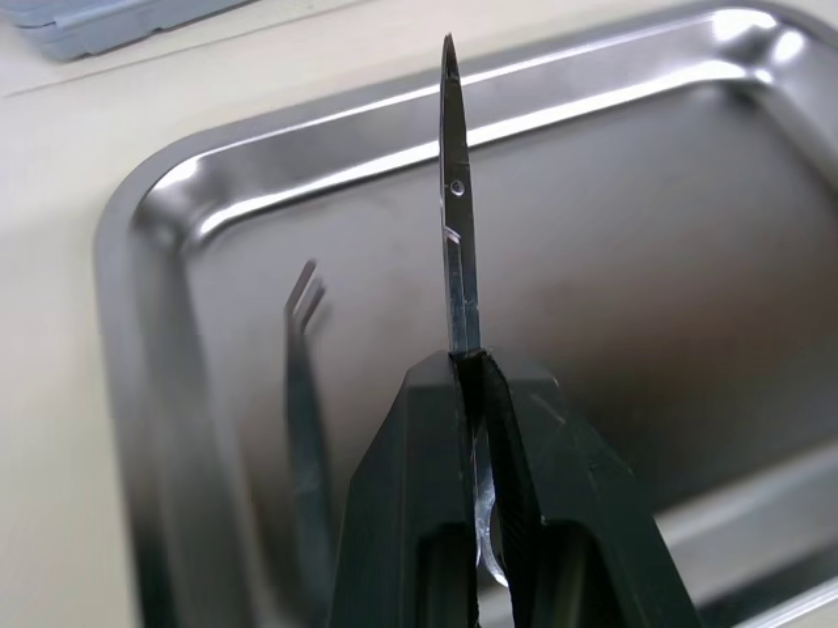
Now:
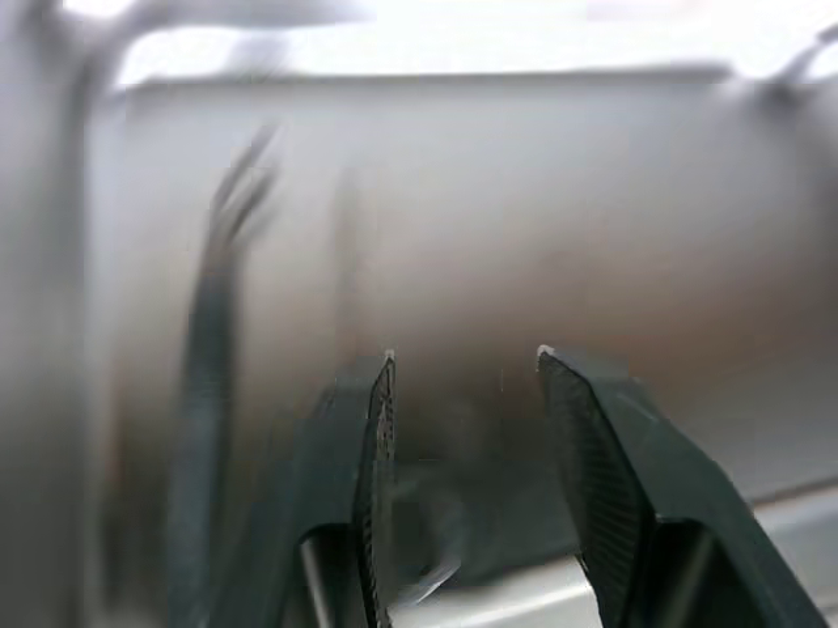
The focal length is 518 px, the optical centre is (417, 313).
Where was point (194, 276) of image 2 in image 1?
[280, 368]
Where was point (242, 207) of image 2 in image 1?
[305, 306]
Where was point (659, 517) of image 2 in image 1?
on the gripper
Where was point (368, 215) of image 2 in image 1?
[401, 291]
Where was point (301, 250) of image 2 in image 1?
[355, 331]
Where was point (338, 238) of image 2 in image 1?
[381, 316]
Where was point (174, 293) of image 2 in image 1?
[269, 384]
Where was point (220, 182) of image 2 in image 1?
[285, 291]
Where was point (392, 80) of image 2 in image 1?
[401, 174]
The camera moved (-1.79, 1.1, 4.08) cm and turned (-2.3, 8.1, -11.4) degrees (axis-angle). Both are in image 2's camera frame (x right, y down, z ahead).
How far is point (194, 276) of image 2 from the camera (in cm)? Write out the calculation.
Same point in image 1: (280, 368)
Lens distortion: small
Without the rotation = (280, 368) rotated by (2.3, -8.1, 11.4) degrees = (192, 312)
Shift in y = 312 - 276 = 36 px
Pixels from centre = 312 - 313 = -1 px
Depth = (focal length * move down - pixels from centre * move ahead) / shift = (518 * 1.1 - (-1) * 4.08) / 36 = (569.8 - (-4.08)) / 36 = 573.88 / 36 = 15.9 cm
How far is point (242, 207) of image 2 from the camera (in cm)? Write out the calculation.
Same point in image 1: (305, 306)
Lens distortion: small
Without the rotation = (305, 306) rotated by (2.3, -8.1, 11.4) degrees = (231, 254)
Shift in y = 254 - 207 = 47 px
Pixels from centre = 254 - 313 = -59 px
Depth = (focal length * move down - pixels from centre * move ahead) / shift = (518 * 1.1 - (-59) * 4.08) / 47 = (569.8 - (-240.72)) / 47 = 810.52 / 47 = 17.2 cm
